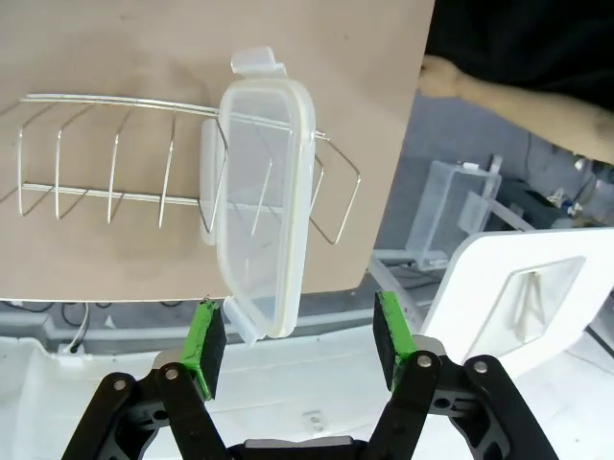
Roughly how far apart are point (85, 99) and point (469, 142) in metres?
1.381

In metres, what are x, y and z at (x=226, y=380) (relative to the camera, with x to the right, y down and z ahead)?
(-0.316, 0.548, 1.204)

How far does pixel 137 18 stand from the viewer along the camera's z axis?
238 millimetres

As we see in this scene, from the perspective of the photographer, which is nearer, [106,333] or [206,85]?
[206,85]

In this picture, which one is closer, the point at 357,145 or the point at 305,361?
the point at 357,145

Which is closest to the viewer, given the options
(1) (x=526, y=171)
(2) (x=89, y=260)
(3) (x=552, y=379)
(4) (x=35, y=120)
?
(4) (x=35, y=120)

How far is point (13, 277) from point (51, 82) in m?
0.220

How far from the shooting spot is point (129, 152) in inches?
11.26

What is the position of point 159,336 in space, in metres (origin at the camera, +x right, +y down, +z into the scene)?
(-0.609, 0.411, 1.272)

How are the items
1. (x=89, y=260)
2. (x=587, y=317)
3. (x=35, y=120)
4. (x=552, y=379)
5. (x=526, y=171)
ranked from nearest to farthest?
(x=35, y=120)
(x=89, y=260)
(x=587, y=317)
(x=552, y=379)
(x=526, y=171)

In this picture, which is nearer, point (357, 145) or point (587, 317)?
point (357, 145)

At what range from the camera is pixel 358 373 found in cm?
132.5

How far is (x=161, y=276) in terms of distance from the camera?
0.347 m

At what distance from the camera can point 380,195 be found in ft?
1.246

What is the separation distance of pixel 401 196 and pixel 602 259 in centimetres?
77.5

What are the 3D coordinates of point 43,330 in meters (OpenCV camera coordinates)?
(-1.109, 0.396, 1.105)

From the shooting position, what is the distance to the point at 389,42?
0.309m

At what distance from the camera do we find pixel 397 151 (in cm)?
36.2

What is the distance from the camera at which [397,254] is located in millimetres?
1434

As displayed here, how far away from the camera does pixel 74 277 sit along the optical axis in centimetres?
31.6

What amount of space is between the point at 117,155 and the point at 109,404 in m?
0.268

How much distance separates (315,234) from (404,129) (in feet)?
0.489

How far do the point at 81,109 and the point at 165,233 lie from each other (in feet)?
0.488
